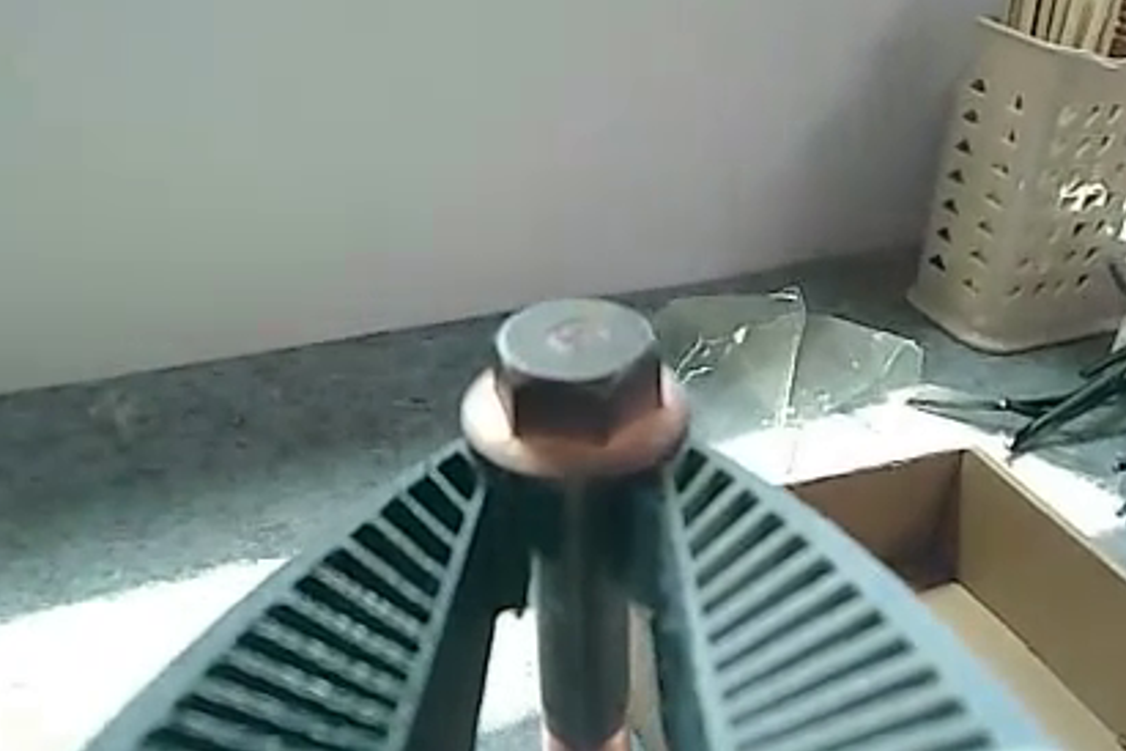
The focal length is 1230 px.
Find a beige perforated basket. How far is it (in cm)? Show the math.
Pixel: (1080, 154)
Endpoints: (1020, 349), (1113, 62)
Apparent size = √((1113 - 1020)² + (349 - 62)²) = 302 px
Real size ≈ 15.4 cm
Distance = focal length × real size / apparent size = 1230 × 15.4 / 302 = 62.7 cm
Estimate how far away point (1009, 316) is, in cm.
62.5
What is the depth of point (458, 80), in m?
0.534
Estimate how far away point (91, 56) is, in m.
0.453
